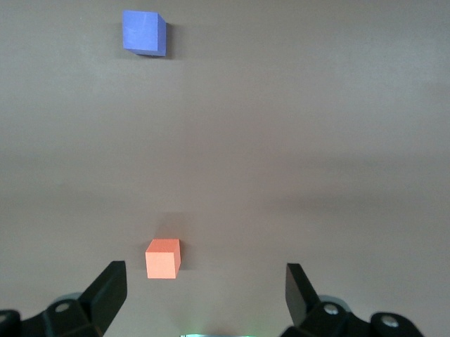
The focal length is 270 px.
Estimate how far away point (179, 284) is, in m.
0.647
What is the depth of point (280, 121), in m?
0.546
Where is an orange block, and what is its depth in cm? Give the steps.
Pixel: (163, 259)
Endpoints: (163, 239), (163, 279)
Span in the image = 279 − 239 = 40 px
Physical span ≈ 8.5 cm
Depth = focal length × physical span / span in the image = 270 × 8.5 / 40 = 57.4 cm
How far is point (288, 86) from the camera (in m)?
0.529
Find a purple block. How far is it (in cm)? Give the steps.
Pixel: (145, 31)
Endpoints: (122, 33), (166, 33)
Span in the image = 166 − 122 = 44 px
Physical span ≈ 7.5 cm
Depth = focal length × physical span / span in the image = 270 × 7.5 / 44 = 46.0 cm
